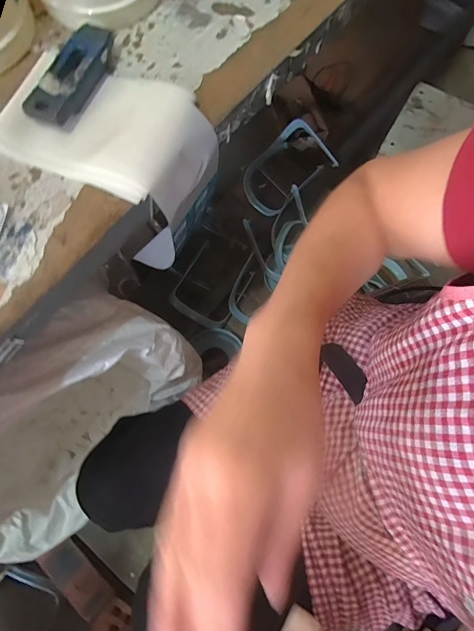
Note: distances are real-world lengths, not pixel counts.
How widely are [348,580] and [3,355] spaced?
44.5cm

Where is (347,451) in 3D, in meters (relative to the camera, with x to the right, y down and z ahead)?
(0.121, 0.150, 0.377)

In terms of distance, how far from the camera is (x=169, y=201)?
1.329ft

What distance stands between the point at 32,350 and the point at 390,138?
110.3 cm

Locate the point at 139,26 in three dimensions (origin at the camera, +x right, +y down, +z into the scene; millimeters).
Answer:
(-118, -349, 456)

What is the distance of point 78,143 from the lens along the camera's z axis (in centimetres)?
39.5

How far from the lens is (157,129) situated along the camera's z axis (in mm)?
378

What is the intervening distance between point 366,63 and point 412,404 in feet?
4.388

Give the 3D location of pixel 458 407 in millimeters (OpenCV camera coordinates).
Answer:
(127, 54, 197)

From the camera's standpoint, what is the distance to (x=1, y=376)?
44.5cm

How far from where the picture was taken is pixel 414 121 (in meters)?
1.099

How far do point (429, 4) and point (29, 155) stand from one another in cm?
153.8

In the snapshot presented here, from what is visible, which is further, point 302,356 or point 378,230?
point 378,230

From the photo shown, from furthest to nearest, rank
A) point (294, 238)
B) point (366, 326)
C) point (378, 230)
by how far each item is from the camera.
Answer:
point (294, 238), point (366, 326), point (378, 230)

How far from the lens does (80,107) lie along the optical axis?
402 millimetres

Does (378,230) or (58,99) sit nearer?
(378,230)

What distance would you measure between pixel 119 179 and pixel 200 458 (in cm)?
30.3

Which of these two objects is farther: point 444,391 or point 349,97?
point 349,97

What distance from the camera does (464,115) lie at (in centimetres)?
108.5

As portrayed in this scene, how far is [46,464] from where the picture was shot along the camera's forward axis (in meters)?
0.690

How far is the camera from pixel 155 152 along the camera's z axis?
378 millimetres

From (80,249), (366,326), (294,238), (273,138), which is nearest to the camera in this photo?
(80,249)

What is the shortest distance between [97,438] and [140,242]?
519 millimetres
